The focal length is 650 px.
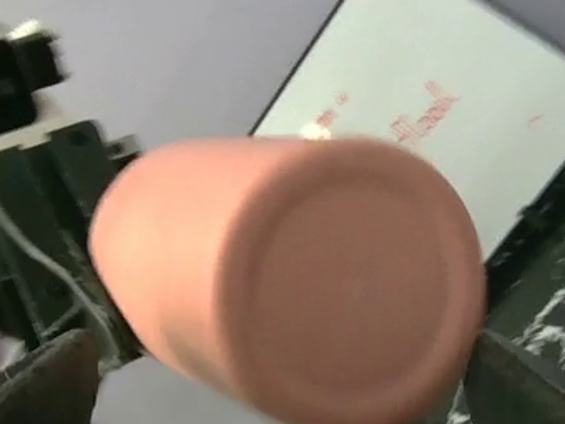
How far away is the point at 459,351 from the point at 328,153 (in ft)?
0.158

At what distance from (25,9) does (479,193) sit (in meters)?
0.509

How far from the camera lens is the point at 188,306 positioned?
127mm

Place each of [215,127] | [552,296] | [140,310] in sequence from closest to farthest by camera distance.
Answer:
[140,310], [552,296], [215,127]

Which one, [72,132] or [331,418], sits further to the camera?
[72,132]

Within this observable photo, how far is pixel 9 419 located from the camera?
0.100 m

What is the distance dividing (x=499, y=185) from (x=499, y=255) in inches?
2.86

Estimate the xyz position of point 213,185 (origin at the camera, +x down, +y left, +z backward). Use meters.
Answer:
(-0.006, 0.015, -0.142)

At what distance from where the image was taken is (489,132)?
67.7cm

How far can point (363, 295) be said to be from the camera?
12.4 centimetres

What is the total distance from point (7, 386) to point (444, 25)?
66.1cm

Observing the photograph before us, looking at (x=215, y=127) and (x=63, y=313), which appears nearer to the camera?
(x=63, y=313)

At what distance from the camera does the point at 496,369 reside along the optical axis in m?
0.125

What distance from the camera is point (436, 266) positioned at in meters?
0.128

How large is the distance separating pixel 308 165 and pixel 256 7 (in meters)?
0.635

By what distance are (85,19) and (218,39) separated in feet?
0.462

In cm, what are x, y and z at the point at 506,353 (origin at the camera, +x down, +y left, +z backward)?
(2.7, -4.3, -12.3)

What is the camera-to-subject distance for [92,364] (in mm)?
144

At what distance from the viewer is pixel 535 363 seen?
115 millimetres

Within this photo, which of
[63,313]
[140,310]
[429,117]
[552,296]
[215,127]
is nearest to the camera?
[140,310]

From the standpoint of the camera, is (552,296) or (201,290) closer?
(201,290)

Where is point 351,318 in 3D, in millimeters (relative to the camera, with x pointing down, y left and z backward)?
(20, -13, -124)

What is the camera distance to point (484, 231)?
26.65 inches
